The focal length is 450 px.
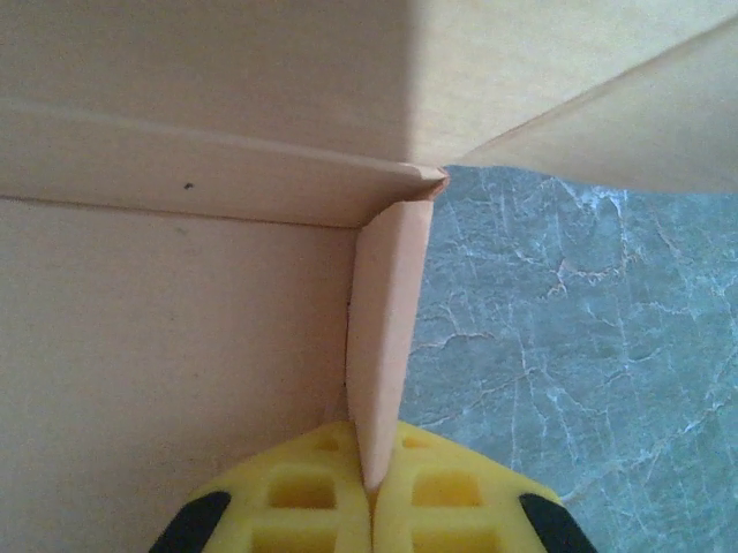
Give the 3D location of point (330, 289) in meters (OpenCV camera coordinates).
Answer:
(-0.010, 0.004, 0.102)

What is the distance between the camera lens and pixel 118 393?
0.274 feet

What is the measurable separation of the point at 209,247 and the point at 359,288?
0.03m

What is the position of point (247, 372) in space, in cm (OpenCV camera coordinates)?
(-2.6, 2.1, 9.4)

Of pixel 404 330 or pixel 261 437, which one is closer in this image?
pixel 404 330

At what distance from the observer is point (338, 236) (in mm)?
102

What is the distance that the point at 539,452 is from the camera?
13.2 centimetres

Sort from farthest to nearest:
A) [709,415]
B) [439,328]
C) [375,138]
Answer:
[709,415] > [439,328] > [375,138]

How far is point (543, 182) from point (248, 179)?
4.00 inches

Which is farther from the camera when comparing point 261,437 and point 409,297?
point 261,437

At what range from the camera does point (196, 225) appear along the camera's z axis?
91 millimetres

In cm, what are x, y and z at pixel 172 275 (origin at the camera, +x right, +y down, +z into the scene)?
(-4.0, 0.1, 8.9)

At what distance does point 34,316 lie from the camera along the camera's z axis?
0.261 feet

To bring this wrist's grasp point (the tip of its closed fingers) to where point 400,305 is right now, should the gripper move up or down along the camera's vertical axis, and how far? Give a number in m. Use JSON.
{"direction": "up", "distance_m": 0.030}

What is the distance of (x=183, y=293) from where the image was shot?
0.09 m

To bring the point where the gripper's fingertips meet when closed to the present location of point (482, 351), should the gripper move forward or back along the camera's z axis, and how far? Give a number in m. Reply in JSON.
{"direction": "forward", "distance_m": 0.033}

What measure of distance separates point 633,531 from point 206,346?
150mm

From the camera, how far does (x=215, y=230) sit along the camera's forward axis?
3.64 inches

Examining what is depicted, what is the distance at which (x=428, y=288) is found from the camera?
0.12 meters

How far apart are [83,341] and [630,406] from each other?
0.16 m

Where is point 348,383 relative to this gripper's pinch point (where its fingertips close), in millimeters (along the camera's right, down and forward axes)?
(-6, -12, 1)

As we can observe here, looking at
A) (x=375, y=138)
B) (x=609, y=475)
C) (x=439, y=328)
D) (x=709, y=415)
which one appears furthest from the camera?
(x=709, y=415)

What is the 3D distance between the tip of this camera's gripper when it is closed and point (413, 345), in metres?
0.03

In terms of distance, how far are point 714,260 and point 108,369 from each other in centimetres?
21.2

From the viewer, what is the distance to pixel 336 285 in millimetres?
103

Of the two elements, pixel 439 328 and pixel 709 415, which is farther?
pixel 709 415

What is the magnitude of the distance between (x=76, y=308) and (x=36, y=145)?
33 millimetres
